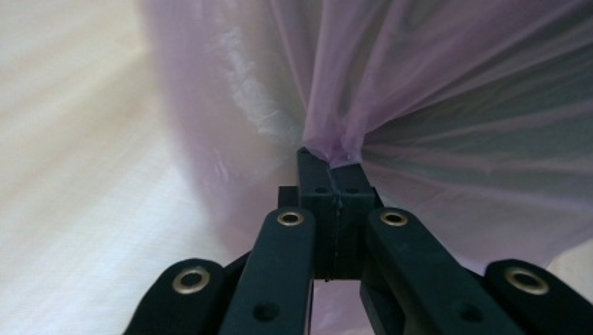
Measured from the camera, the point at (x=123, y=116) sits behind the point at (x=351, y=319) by 2.4 inches.
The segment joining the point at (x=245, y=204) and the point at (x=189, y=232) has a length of 1.3 inches.
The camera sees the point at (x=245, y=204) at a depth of 6.9 inches.
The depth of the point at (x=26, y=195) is 6.6 inches.
